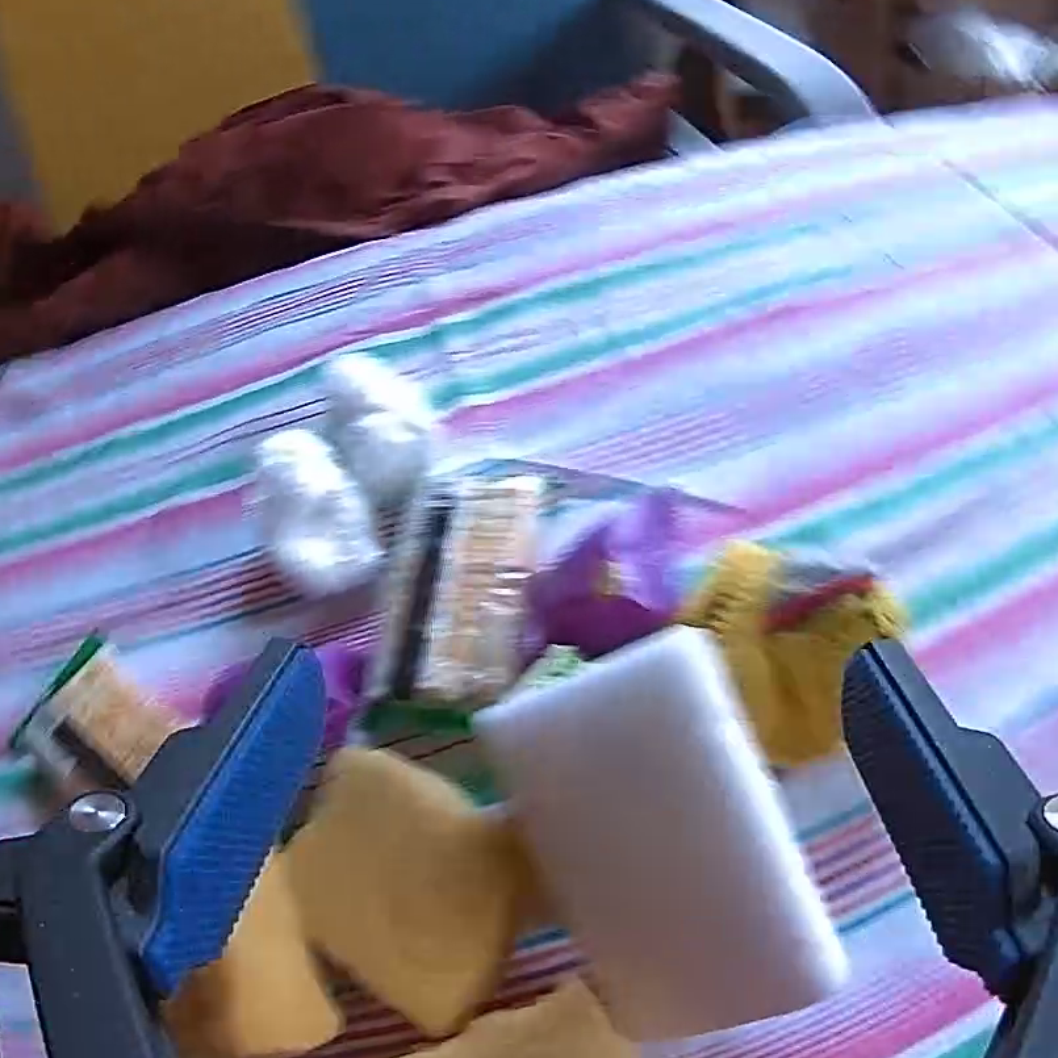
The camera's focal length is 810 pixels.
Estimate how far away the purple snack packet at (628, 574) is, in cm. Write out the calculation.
Actual size ≈ 5.0 cm
Edge pixels: (537, 628), (678, 545)
Size in pixels = sqrt((678 - 537)^2 + (628 - 545)^2) = 164 px
Depth = focal length * actual size / size in pixels = 810 * 5.0 / 164 = 24.7 cm
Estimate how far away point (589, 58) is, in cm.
91.3
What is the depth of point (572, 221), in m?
0.448
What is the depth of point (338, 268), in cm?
44.8
